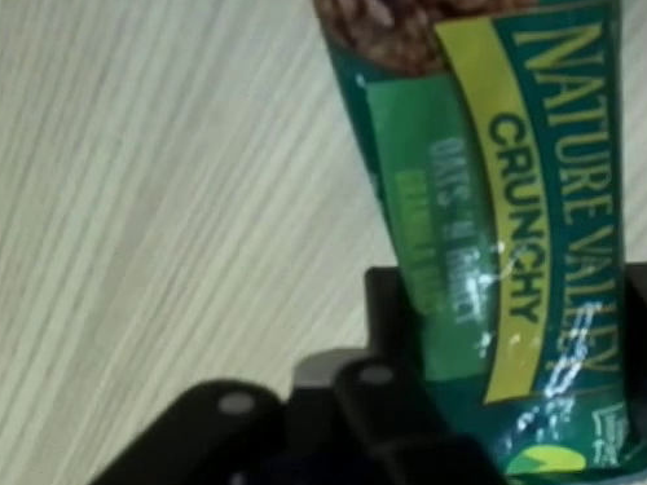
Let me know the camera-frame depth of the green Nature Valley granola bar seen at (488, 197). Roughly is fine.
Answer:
The green Nature Valley granola bar seen at (488, 197) sits about 0.15 meters away.
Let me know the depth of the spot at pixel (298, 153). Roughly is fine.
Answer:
The spot at pixel (298, 153) sits about 0.25 meters away.
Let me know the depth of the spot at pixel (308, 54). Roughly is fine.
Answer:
The spot at pixel (308, 54) sits about 0.23 meters away.
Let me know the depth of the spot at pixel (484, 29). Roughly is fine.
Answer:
The spot at pixel (484, 29) sits about 0.14 meters away.
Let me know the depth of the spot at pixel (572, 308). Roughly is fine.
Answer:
The spot at pixel (572, 308) sits about 0.15 meters away.
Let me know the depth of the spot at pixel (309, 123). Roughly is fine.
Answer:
The spot at pixel (309, 123) sits about 0.25 meters away.
